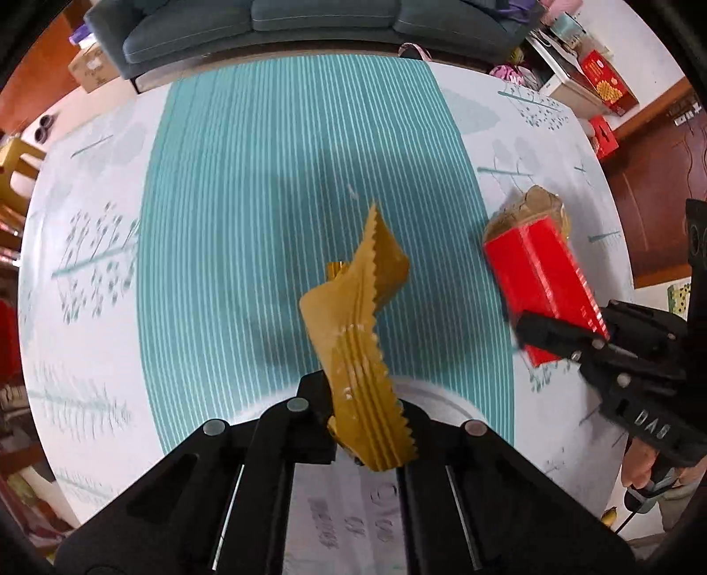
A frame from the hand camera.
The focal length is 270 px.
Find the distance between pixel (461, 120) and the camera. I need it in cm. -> I'd say 18.9 centimeters.
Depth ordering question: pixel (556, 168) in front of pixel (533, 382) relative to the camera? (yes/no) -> no
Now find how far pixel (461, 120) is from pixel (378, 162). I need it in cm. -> Roughly 9.7 centimeters.
